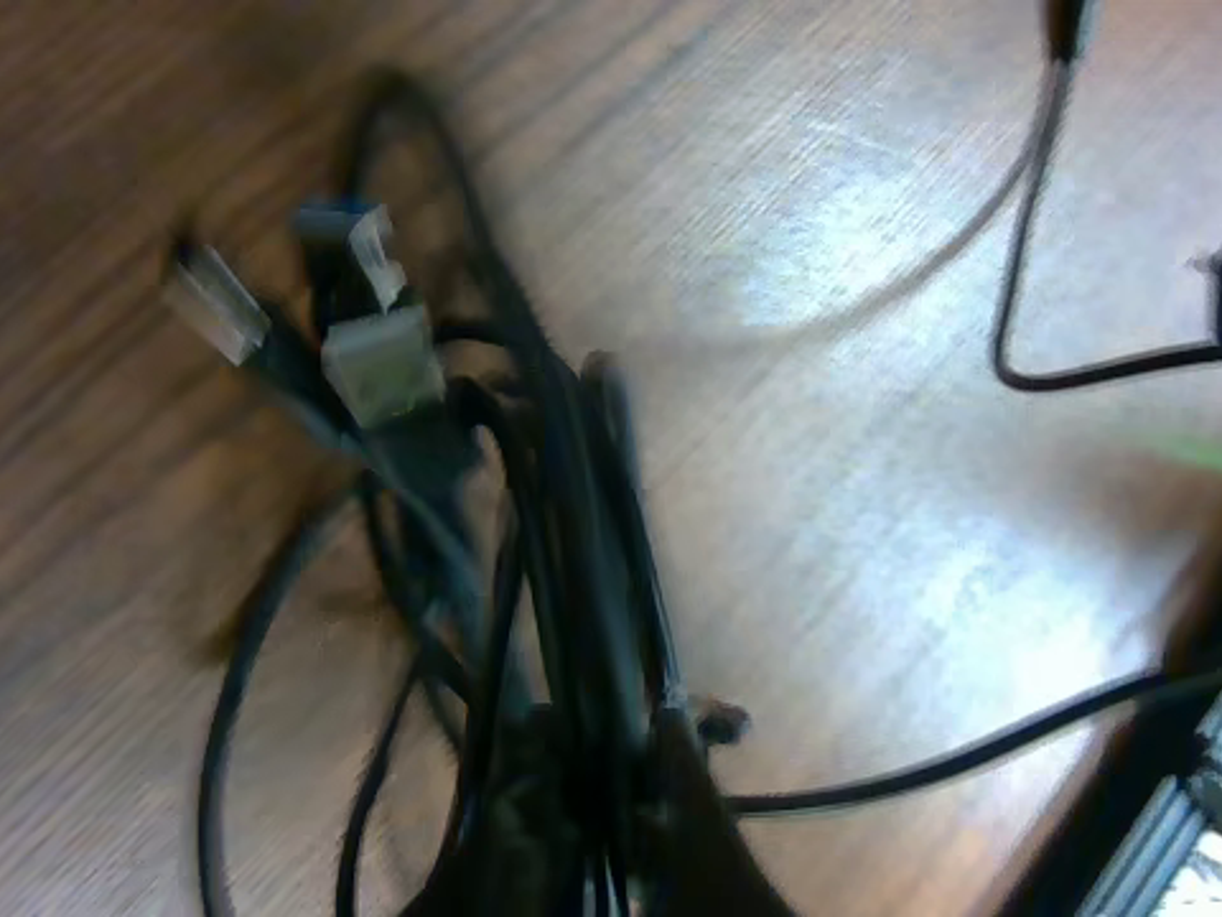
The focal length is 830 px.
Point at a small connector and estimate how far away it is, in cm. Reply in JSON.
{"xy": [204, 294], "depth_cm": 13.3}
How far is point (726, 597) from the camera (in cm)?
20.6
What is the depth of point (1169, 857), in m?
0.333
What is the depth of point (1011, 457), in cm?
25.3
